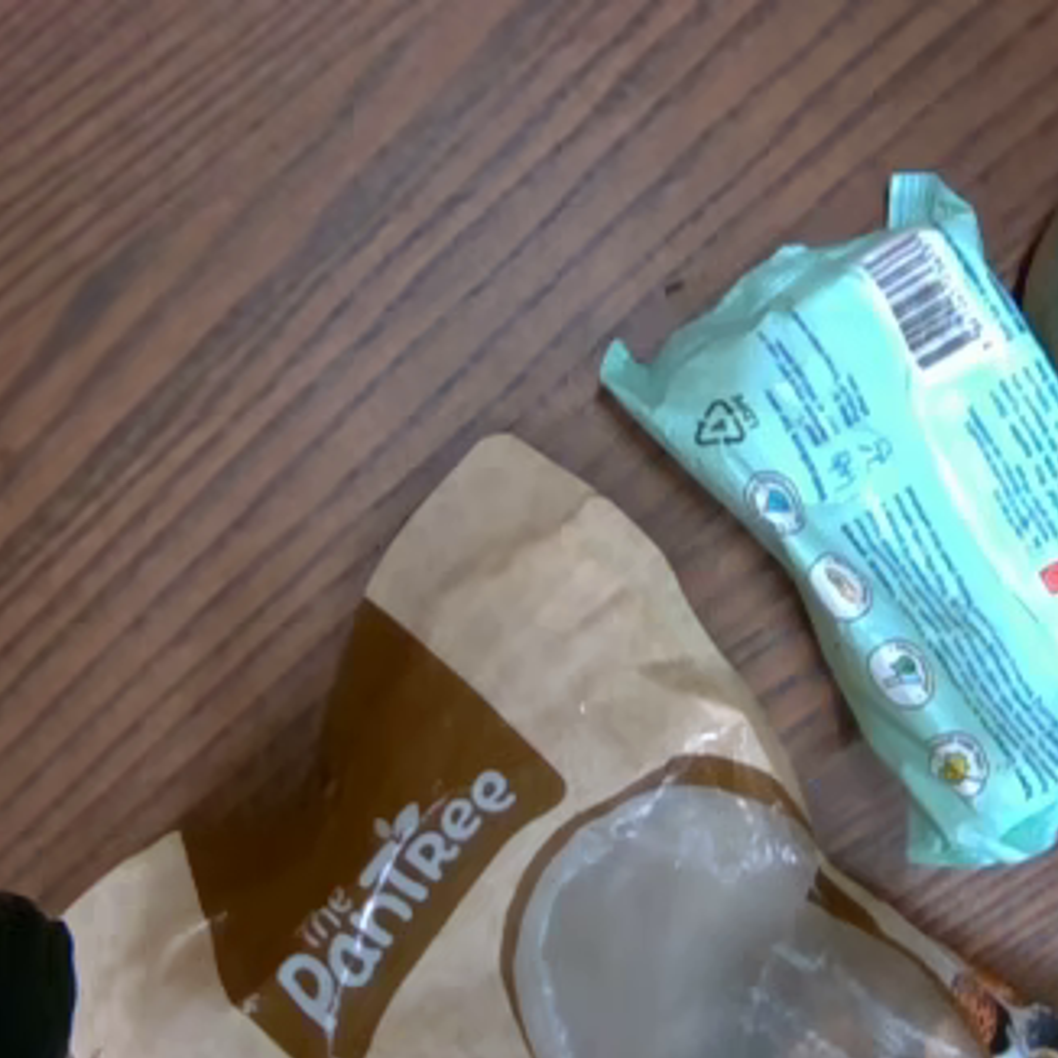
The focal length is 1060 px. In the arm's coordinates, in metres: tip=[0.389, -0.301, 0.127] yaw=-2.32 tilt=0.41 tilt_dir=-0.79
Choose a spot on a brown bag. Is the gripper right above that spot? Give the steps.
Brown bag: pixel (433, 809)
Going straight down, the gripper lands at: (551, 746)
Offset right in the image ≈ -0.021 m
Offset up in the image ≈ -0.010 m
Image right, in the arm's axes = (cos(yaw), sin(yaw)) = (cos(-2.32), sin(-2.32)) = (-0.681, -0.732)
Image up, in the arm's axes = (-sin(yaw), cos(yaw)) = (0.732, -0.681)
Move = offset right · image right + offset up · image up = -0.021 · (-0.681, -0.732) + (-0.010) · (0.732, -0.681) = (0.007, 0.022) m
New position = tip + move = (0.389, -0.301) + (0.007, 0.022) = (0.396, -0.279) m
Length of the move = √(0.007² + 0.022²) = 0.023 m
Lined up (within 0.02 m)? 0.023 ≥ 0.02, so no
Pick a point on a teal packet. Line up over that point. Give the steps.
Teal packet: pixel (936, 517)
Going straight down, the gripper lands at: (551, 746)
Offset right in the image ≈ 0.073 m
Offset up in the image ≈ 0.043 m
Image right, in the arm's axes = (cos(yaw), sin(yaw)) = (cos(-2.32), sin(-2.32)) = (-0.681, -0.732)
Image up, in the arm's axes = (-sin(yaw), cos(yaw)) = (0.732, -0.681)
Move = offset right · image right + offset up · image up = 0.073 · (-0.681, -0.732) + 0.043 · (0.732, -0.681) = (-0.018, -0.083) m
New position = tip + move = (0.389, -0.301) + (-0.018, -0.083) = (0.371, -0.384) m
Length of the move = √((-0.018)² + (-0.083)²) = 0.085 m
Lined up already (within 0.02 m)? 0.085 ≥ 0.02, so no
